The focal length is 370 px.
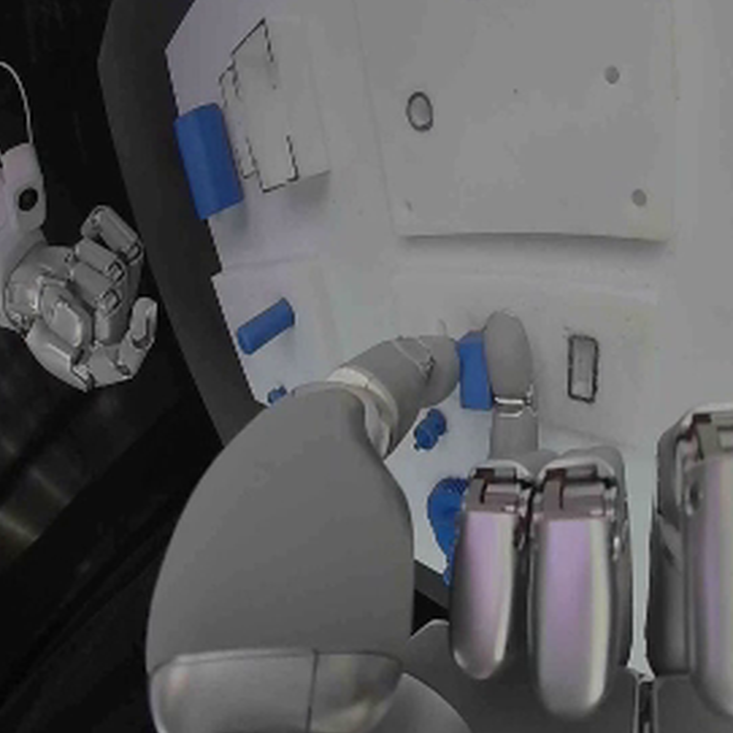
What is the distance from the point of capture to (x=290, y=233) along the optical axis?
0.753ft

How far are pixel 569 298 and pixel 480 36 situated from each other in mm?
79

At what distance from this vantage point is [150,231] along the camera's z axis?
1.524ft

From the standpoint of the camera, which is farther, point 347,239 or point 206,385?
point 206,385

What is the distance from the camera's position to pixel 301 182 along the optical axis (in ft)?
0.668

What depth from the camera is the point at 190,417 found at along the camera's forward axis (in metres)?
1.183

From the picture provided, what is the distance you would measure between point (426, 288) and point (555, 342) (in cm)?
6.1

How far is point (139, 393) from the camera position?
103.8 cm

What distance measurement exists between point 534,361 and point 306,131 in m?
0.137

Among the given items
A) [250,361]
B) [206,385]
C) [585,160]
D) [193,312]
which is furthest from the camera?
[206,385]

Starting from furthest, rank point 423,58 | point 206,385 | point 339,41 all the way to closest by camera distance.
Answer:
1. point 206,385
2. point 339,41
3. point 423,58

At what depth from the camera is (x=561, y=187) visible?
10.2 cm

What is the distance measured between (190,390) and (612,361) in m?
1.236

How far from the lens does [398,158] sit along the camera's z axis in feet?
0.467

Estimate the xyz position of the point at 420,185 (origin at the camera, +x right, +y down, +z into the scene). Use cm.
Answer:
(2.0, -5.9, 14.1)

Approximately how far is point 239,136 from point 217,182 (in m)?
0.031

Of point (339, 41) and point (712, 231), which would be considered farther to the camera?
point (339, 41)

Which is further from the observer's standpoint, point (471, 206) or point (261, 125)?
point (261, 125)

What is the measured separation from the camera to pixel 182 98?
262mm

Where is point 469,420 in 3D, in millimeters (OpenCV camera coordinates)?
(54, 23, 185)

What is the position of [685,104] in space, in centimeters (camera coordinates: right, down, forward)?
(8.7, -6.6, 6.9)

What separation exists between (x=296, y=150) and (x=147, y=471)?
1.230m

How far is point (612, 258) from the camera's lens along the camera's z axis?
10.4cm
